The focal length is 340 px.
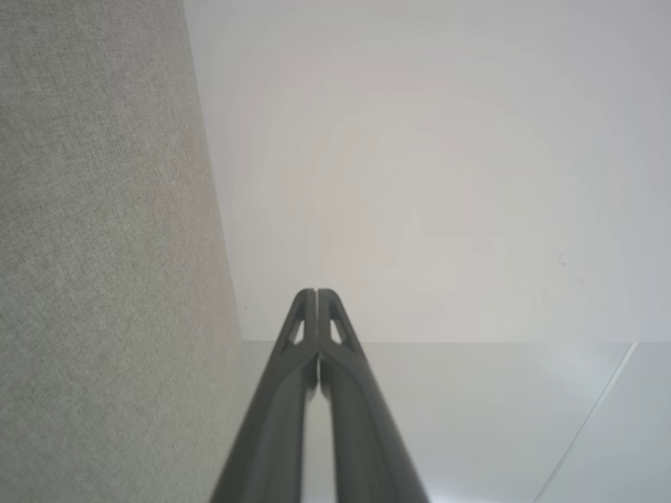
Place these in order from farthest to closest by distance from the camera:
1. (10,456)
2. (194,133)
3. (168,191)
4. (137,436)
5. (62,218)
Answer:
(194,133) > (168,191) > (137,436) > (62,218) > (10,456)

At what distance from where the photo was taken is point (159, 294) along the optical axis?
0.26m

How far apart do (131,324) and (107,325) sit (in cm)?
2.4

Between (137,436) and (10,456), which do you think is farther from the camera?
(137,436)

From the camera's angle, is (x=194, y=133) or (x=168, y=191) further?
(x=194, y=133)

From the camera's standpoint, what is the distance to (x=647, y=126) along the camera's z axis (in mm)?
489

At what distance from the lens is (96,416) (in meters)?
0.18

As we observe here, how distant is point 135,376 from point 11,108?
0.17 meters

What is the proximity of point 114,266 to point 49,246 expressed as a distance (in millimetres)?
49

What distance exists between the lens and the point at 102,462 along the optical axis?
18.6cm

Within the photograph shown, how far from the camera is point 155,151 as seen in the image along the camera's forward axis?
0.27 meters

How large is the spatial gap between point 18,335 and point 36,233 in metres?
0.05

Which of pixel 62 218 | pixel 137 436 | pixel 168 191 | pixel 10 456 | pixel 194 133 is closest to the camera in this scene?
pixel 10 456

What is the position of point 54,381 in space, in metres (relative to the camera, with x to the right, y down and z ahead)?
(-0.138, 0.064, 0.156)

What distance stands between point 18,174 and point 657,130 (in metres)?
0.71

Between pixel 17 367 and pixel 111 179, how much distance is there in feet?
0.38

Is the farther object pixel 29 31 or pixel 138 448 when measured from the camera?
pixel 138 448

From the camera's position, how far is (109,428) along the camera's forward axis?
19.3cm

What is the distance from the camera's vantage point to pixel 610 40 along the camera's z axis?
451 mm

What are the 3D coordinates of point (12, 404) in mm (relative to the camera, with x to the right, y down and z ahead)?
(-140, 66, 134)

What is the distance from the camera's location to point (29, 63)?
14.7 cm

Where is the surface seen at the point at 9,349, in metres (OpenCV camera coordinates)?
(-0.140, 0.042, 0.134)

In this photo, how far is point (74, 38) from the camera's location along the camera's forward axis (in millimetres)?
176
